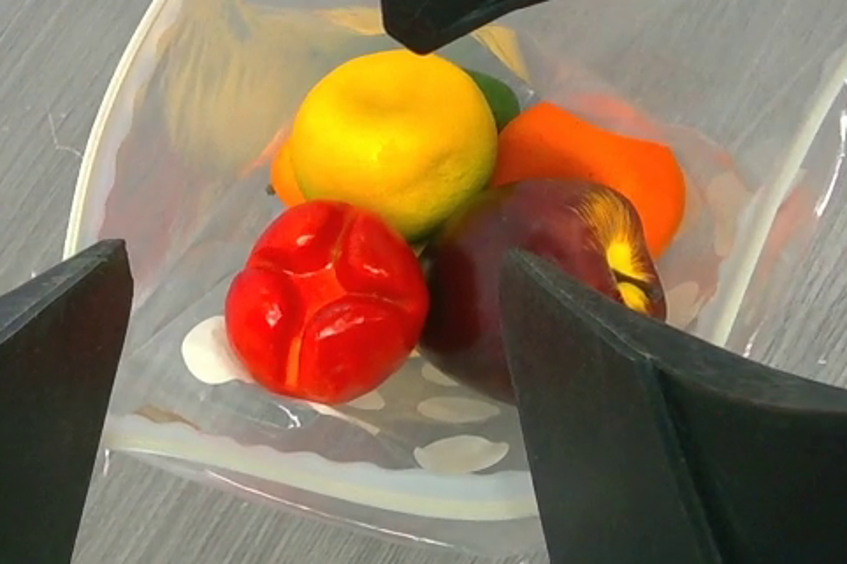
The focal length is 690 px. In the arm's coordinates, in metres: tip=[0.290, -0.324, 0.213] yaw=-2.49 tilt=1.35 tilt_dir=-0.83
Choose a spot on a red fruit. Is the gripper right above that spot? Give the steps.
Red fruit: at (325, 296)
Spot straight below the gripper: (388, 322)
Offset right in the image: about -0.017 m
Offset up in the image: about 0.008 m
Image right, in the arm's axes = (cos(yaw), sin(yaw)) = (cos(-2.49), sin(-2.49)) = (-0.795, -0.606)
Image up, in the arm's axes = (-sin(yaw), cos(yaw)) = (0.606, -0.795)
Move = offset right * image right + offset up * image up = -0.017 * (-0.795, -0.606) + 0.008 * (0.606, -0.795) = (0.018, 0.004) m
Target = tip + move = (0.290, -0.324) + (0.018, 0.004) = (0.308, -0.320) m
Distance to move = sqrt(0.018^2 + 0.004^2) = 0.018 m
Lined up (within 0.02 m)? 0.018 < 0.02, so yes
